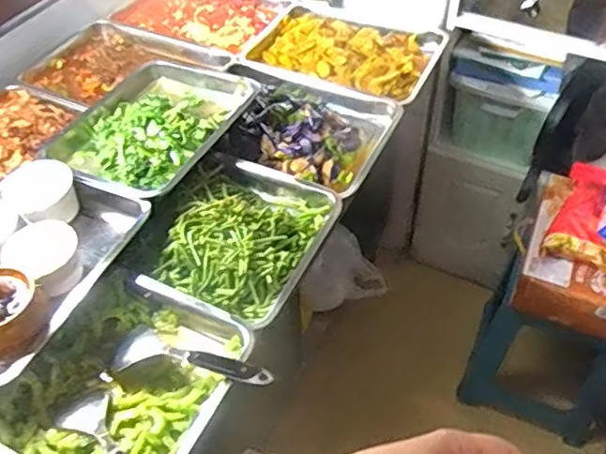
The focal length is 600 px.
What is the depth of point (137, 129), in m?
1.05
